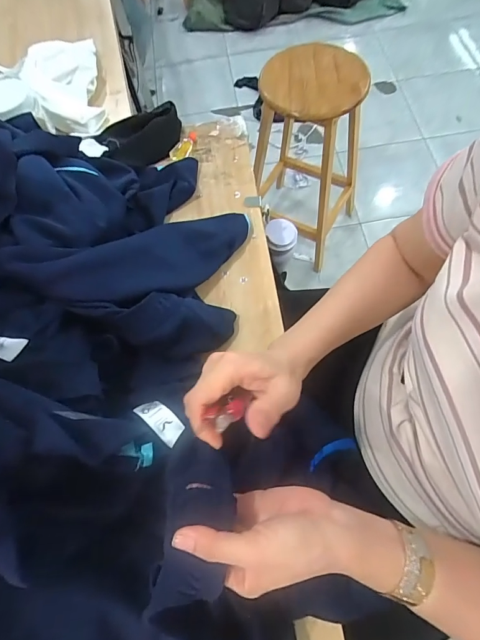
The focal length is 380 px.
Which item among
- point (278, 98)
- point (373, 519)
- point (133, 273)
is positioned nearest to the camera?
point (373, 519)

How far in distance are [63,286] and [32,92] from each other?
575 millimetres

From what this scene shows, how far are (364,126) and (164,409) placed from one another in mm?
1591

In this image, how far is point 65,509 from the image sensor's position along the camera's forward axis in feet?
1.234

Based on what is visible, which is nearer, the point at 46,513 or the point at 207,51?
the point at 46,513

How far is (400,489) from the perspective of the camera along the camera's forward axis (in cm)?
38.4

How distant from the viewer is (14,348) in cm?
39.3

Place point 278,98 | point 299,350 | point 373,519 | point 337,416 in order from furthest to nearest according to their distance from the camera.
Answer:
point 278,98, point 337,416, point 299,350, point 373,519

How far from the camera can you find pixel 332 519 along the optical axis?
0.884 ft

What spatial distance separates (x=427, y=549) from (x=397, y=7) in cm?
239.6

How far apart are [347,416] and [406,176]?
54.39 inches

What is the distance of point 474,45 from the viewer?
5.576ft

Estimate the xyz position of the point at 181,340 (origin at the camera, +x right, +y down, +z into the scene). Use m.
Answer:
(-0.078, 0.027, 0.501)

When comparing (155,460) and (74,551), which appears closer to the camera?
(74,551)

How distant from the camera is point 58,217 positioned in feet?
1.502

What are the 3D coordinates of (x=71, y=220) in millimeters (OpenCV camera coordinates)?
(-207, -122, 460)

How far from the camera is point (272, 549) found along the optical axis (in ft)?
0.827

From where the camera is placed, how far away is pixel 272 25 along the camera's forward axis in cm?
193.1

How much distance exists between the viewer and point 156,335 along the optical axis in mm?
482

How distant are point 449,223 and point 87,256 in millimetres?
383

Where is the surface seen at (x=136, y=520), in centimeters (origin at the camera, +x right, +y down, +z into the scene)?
(-11.6, 22.5, 42.1)

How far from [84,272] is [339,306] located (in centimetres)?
29.8

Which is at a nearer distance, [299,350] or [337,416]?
[299,350]
